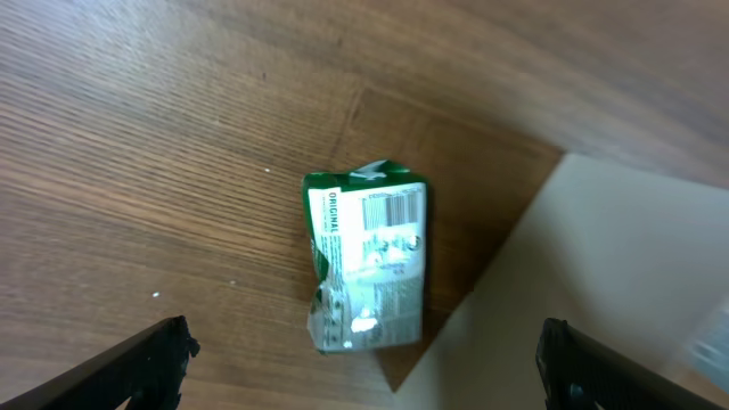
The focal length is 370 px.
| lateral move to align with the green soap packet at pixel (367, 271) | Right by 0.2 cm |
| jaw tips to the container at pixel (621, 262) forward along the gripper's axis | 5.4 cm |
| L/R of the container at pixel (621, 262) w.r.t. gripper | Right |
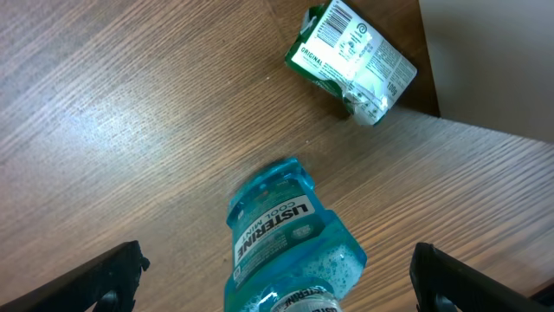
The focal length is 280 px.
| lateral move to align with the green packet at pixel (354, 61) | Right by 5.5 cm |
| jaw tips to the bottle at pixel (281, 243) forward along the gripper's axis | 3.5 cm |
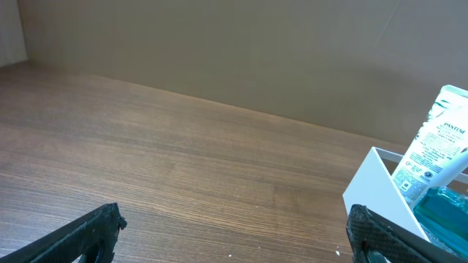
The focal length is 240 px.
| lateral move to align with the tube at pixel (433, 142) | Right by 25.1 cm |
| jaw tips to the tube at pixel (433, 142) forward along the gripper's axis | 18.9 cm |
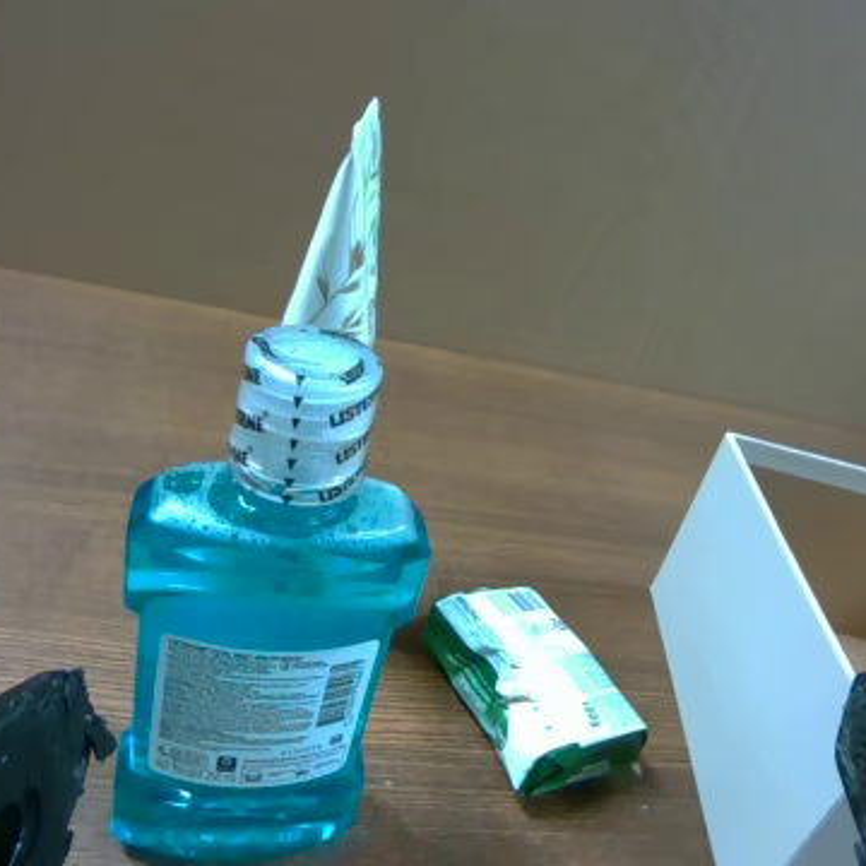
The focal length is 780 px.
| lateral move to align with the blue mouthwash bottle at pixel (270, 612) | Left by 4.7 cm |
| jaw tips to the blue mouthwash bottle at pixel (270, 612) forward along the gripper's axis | 8.0 cm |
